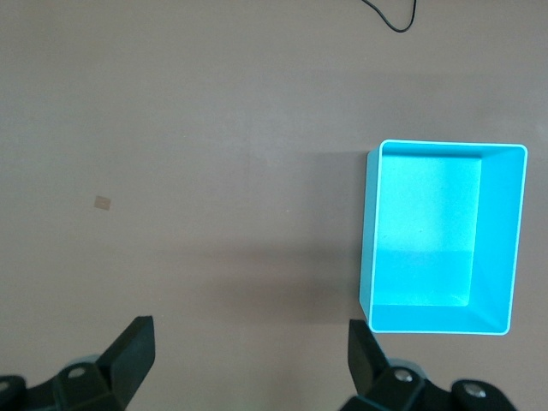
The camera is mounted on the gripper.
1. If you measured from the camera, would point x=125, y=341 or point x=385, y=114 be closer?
point x=125, y=341
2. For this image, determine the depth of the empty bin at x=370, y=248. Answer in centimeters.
57.2
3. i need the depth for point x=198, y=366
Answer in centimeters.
66.0
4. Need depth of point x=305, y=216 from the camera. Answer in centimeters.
63.4
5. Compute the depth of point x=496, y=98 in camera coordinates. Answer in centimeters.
61.7
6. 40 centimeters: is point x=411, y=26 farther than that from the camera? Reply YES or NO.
YES
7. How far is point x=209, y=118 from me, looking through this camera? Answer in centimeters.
61.6
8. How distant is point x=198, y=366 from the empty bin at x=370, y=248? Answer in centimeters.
41.2
